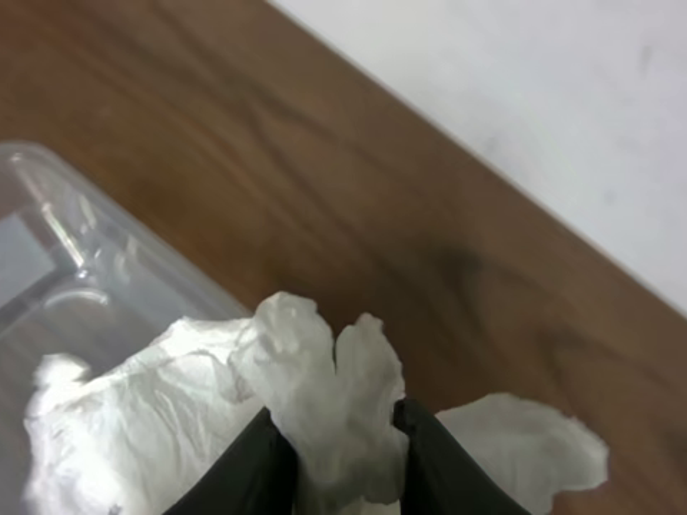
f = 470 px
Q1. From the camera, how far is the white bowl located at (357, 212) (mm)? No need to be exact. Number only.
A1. Not visible.

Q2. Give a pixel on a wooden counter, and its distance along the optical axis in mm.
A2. (307, 158), 341 millimeters

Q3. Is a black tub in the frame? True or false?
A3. False.

